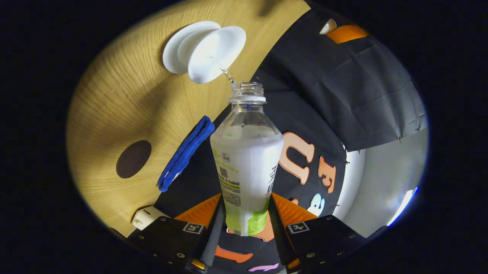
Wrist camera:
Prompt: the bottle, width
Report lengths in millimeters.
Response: Approx. 52 millimeters

